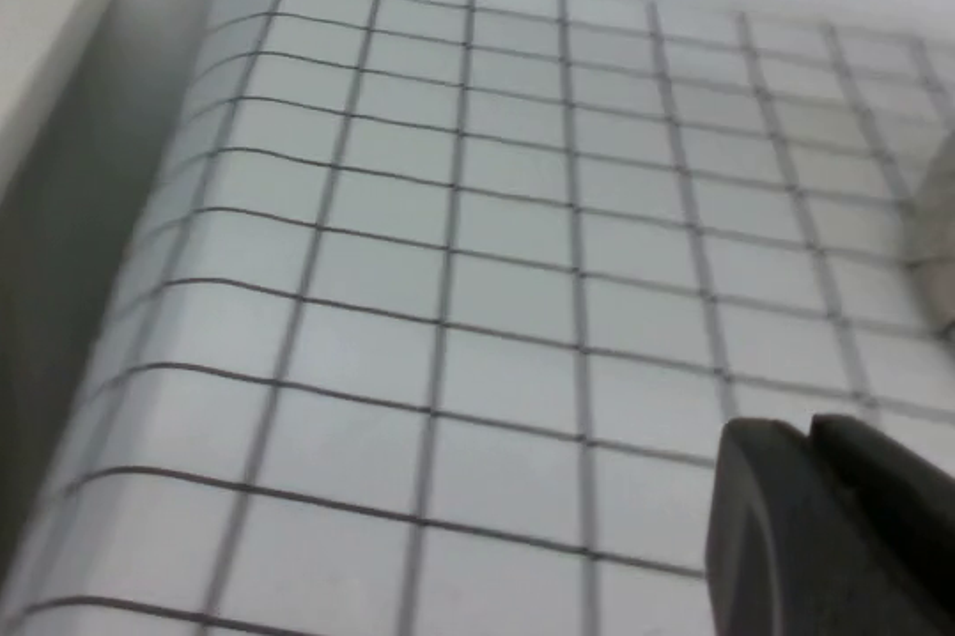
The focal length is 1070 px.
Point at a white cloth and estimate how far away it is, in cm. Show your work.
Position in the image: (406, 248)
Opposite edges: (112, 297), (909, 297)
Apparent size = 909 - 112 = 797 px
True size ≈ 30.7 cm
Depth = focal length * true size / apparent size = 1070 * 30.7 / 797 = 41.2 cm
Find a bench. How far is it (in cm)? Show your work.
Position in the image: (496, 319)
Opposite edges: (112, 296), (911, 296)
Apparent size = 911 - 112 = 799 px
True size ≈ 30.8 cm
Depth = focal length * true size / apparent size = 1070 * 30.8 / 799 = 41.2 cm
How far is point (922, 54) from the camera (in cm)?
59.8
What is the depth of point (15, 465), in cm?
74.7
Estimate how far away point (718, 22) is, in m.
0.593
